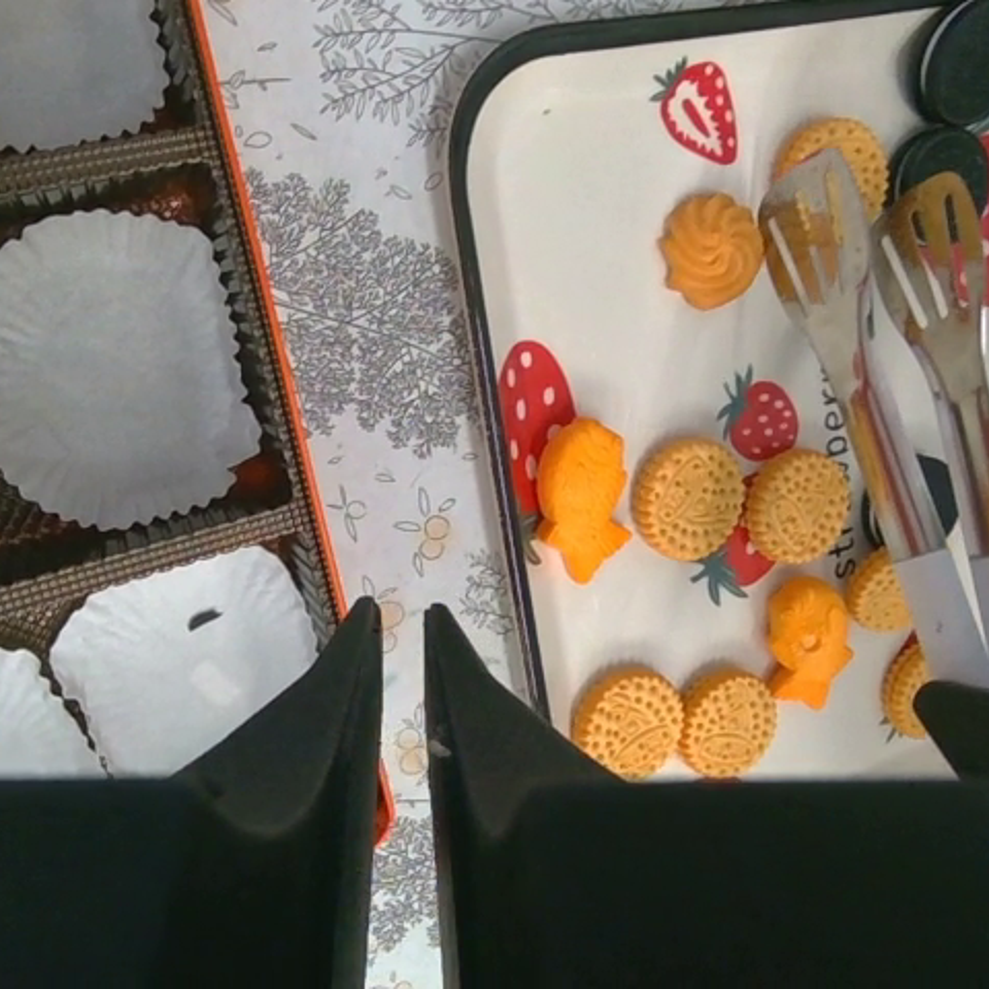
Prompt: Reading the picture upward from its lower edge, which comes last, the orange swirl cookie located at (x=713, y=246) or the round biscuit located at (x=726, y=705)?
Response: The orange swirl cookie.

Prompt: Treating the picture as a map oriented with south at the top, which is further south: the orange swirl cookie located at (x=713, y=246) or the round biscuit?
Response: The orange swirl cookie.

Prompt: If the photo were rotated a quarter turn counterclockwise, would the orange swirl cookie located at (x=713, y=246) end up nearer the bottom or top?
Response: Top.

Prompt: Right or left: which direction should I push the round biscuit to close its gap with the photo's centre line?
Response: Left.

